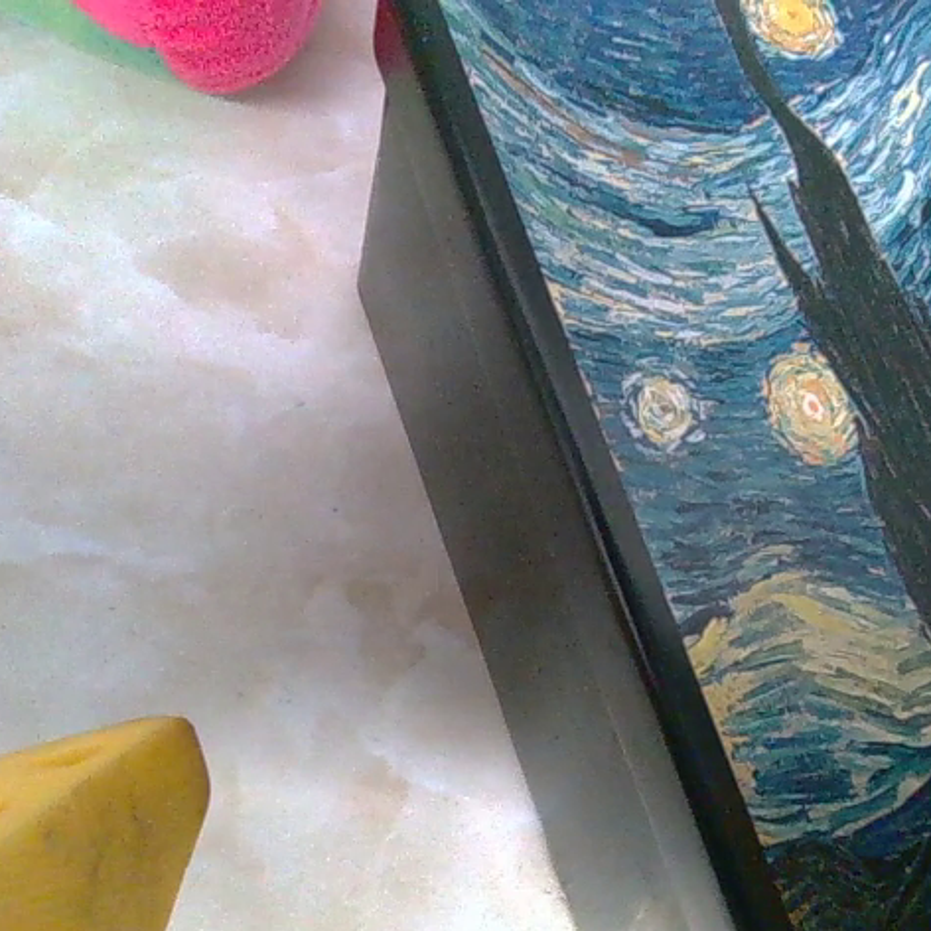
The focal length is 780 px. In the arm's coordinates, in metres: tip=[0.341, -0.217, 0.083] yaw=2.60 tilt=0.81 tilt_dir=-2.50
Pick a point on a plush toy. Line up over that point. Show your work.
Plush toy: pixel (223, 48)
Spot straight below the gripper: (591, 763)
Gap right in the image: about -0.057 m
Gap up in the image: about 0.113 m
Image right, in the arm's axes = (cos(yaw), sin(yaw)) = (cos(2.60), sin(2.60)) = (-0.857, 0.516)
Image up, in the arm's axes = (-sin(yaw), cos(yaw)) = (-0.516, -0.857)
Move = gap right * image right + gap up * image up = -0.057 * (-0.857, 0.516) + 0.113 * (-0.516, -0.857) = (-0.009, -0.126) m
Goal = tip + move = (0.341, -0.217) + (-0.009, -0.126) = (0.332, -0.343) m
Length of the move = sqrt((-0.009)^2 + (-0.126)^2) = 0.126 m
Lined up already (within 0.02 m)? 0.126 >= 0.02, so no
